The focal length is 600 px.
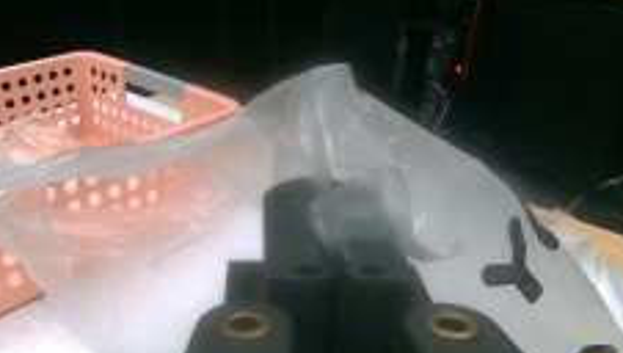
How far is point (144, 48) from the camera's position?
55.96 inches

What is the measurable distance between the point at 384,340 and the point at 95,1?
4.432 feet

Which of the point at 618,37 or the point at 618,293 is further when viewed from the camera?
the point at 618,37

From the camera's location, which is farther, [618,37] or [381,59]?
[381,59]

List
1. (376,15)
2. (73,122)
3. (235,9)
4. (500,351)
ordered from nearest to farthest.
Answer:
(500,351) → (73,122) → (235,9) → (376,15)

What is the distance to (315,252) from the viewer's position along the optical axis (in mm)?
91

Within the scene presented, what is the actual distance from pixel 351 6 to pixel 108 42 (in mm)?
682

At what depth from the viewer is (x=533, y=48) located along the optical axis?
5.925 ft

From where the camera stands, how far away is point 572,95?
1.740 m

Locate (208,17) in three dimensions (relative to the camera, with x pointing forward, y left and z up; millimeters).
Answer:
(1499, 259, 393)

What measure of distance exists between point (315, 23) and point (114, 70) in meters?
1.166

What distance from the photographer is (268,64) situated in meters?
1.620

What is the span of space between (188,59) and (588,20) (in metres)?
1.055

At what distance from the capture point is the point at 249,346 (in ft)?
0.223

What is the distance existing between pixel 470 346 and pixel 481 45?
6.516 feet

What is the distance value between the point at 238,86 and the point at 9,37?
59.7 centimetres

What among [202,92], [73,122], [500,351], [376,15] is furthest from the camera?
[376,15]

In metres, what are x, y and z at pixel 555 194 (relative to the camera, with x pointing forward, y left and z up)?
(1.809, -0.709, -0.055)

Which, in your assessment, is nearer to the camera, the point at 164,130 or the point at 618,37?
the point at 164,130

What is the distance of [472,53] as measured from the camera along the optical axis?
197.3cm

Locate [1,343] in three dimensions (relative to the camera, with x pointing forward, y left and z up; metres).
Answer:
(0.321, 0.176, -0.094)

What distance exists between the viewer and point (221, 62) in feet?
5.017

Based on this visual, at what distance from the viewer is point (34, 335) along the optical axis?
0.329 metres
